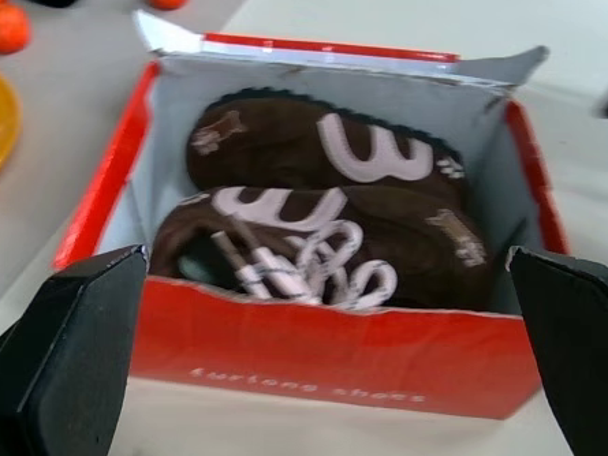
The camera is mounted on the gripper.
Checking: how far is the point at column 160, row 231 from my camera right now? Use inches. 9.7 inches.
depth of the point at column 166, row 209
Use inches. 12.1 inches.
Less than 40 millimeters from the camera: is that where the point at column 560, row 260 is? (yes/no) No.
